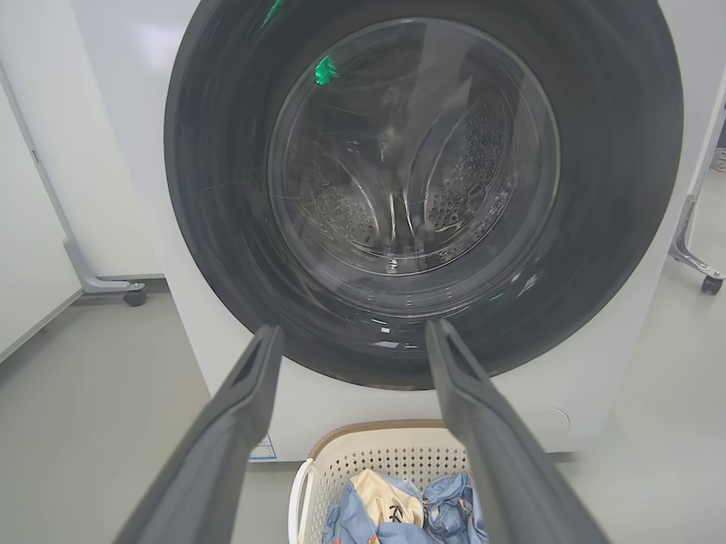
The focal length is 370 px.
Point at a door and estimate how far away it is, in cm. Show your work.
Position in the image: (618, 152)
Endpoints: (171, 195), (670, 195)
Apparent span = 670 - 171 = 499 px
Physical span ≈ 44.6 cm
Depth = focal length × physical span / apparent span = 370 × 44.6 / 499 = 33.1 cm
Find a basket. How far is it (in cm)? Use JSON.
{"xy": [383, 446], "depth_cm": 48.7}
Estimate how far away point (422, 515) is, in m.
0.444
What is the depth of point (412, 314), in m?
0.416
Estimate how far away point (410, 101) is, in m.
0.354
